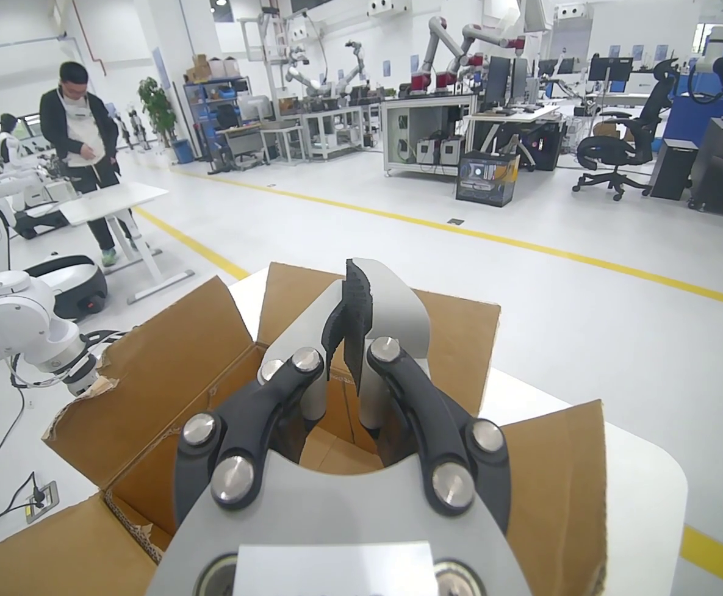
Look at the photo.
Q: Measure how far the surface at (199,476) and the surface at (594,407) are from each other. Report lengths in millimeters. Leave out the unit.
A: 213
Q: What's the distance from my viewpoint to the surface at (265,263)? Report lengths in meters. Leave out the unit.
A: 2.147
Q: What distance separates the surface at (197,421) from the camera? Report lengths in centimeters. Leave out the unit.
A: 7.0
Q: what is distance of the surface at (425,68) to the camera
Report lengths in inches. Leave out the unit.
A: 123.8
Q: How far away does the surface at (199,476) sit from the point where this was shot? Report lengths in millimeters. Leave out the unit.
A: 62
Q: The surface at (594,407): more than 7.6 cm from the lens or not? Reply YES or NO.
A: YES
